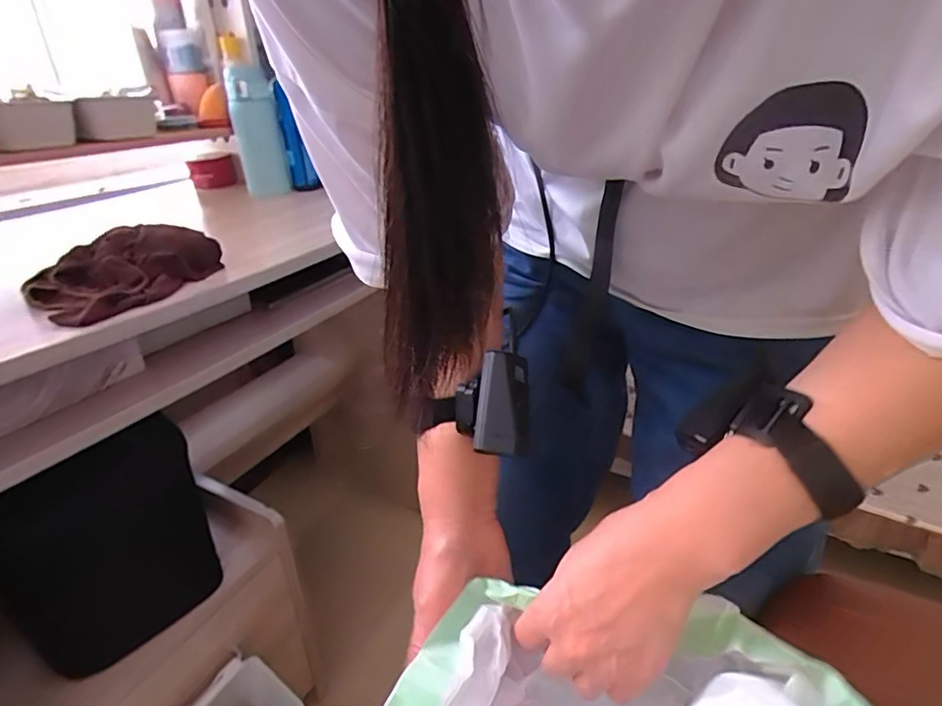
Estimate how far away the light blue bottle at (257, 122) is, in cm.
84.4
